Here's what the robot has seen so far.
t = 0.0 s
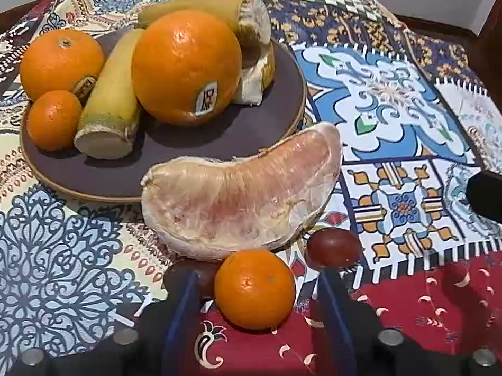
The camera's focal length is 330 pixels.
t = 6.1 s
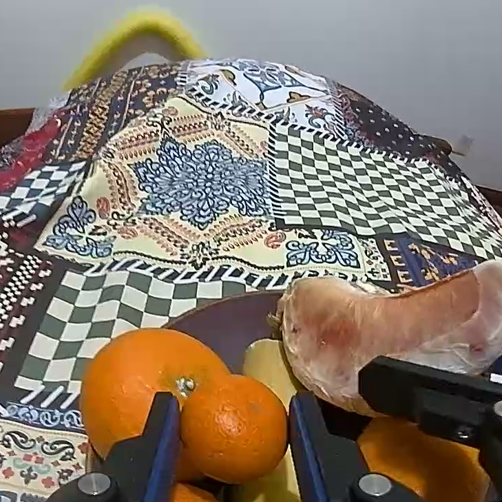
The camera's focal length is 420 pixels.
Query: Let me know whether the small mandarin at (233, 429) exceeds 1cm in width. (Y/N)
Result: Y
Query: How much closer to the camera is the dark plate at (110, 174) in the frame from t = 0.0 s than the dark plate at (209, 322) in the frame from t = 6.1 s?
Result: 4.7cm
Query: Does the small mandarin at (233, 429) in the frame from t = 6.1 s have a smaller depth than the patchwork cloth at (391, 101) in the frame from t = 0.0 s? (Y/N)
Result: Y
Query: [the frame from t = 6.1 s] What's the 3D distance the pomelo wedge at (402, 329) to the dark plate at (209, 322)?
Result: 9.8cm
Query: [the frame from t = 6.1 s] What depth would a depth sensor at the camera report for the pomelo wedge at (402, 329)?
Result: 14.5cm
